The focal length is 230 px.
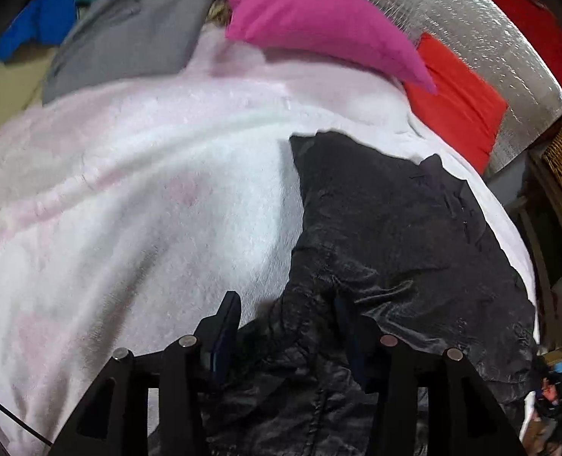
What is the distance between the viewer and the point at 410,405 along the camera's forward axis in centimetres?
4.2

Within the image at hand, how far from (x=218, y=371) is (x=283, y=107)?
0.973ft

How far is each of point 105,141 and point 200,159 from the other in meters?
0.108

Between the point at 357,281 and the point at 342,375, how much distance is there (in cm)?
5.2

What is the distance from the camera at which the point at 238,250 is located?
15.7cm

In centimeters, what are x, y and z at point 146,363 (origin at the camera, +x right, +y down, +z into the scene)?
(-5.1, 5.0, 6.5)

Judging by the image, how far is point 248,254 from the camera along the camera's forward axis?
158 millimetres

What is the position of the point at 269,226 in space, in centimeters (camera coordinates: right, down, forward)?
(-0.8, -0.1, 17.4)

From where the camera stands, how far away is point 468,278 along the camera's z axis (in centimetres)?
15.8

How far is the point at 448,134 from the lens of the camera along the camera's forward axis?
49.6cm

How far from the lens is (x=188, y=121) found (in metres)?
0.207

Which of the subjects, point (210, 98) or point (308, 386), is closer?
point (308, 386)

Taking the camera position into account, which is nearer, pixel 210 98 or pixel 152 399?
pixel 152 399

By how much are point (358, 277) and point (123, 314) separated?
0.141 m

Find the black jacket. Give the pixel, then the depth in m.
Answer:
(392, 220), 0.155 m

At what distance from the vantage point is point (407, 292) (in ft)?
0.404

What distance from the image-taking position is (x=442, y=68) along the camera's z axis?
46.5 centimetres

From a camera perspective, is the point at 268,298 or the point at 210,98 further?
the point at 210,98
